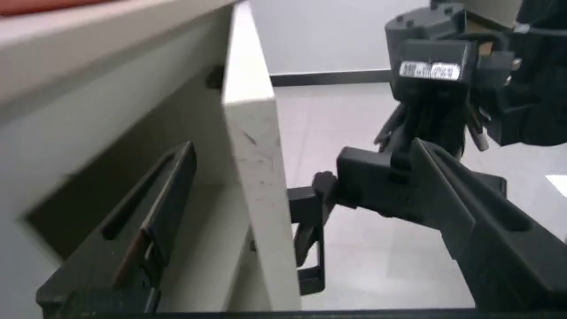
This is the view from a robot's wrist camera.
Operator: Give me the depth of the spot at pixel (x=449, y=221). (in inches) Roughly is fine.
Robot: 4 inches
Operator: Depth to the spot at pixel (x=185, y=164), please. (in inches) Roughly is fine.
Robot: 5 inches
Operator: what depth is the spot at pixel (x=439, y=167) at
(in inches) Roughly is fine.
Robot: 4 inches
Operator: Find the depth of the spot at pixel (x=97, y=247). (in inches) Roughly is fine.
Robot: 3 inches
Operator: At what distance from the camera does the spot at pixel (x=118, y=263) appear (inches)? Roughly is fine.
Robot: 3 inches
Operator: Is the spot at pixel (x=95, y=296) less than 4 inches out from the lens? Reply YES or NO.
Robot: YES
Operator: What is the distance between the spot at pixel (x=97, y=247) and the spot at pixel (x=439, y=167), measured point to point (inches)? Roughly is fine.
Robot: 4 inches
